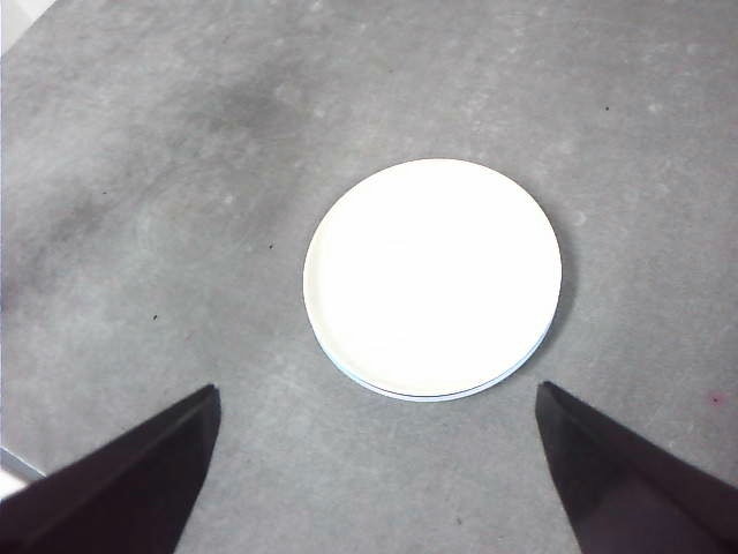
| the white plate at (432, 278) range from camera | 435 mm |
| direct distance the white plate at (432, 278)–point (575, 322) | 116 mm |
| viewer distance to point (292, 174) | 517 mm |
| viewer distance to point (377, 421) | 393 mm |
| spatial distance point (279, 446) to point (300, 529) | 61 mm |
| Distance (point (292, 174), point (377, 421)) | 259 mm |
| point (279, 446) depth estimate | 398 mm |
